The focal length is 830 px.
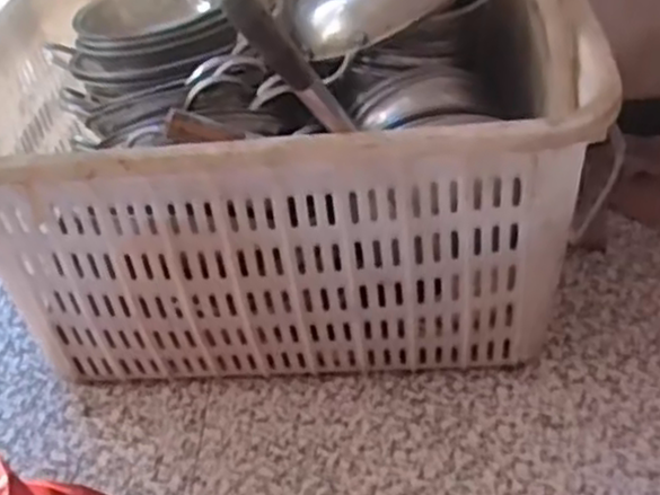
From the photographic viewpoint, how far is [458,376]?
39.52 inches

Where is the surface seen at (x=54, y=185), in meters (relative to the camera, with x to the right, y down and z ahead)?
(-0.267, -0.060, 0.804)

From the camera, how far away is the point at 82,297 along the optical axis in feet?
3.02

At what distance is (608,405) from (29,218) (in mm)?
665

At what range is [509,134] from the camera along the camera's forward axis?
2.426 ft

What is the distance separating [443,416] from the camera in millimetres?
958

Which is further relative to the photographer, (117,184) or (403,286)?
(403,286)

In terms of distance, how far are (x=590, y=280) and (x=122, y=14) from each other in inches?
27.81

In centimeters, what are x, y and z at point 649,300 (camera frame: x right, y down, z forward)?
(41.1, 6.8, 107.5)

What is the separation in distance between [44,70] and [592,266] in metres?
0.79

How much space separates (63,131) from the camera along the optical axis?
115.1cm

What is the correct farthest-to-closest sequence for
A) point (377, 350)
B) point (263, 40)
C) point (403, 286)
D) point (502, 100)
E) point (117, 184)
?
point (502, 100) > point (377, 350) > point (403, 286) > point (117, 184) > point (263, 40)

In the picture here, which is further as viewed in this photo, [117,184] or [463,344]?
[463,344]

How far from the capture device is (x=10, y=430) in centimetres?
101.5

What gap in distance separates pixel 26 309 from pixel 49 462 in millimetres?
182

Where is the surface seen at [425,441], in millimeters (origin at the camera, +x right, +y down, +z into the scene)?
(107, 217, 935)

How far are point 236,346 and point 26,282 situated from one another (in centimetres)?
24.6

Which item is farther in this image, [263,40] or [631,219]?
[631,219]

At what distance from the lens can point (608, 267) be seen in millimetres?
1128

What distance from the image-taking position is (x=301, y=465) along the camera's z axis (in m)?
0.93

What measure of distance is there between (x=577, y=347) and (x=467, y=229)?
29.1cm

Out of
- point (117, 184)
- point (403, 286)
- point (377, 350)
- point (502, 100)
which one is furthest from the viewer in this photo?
point (502, 100)

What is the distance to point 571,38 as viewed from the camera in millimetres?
852
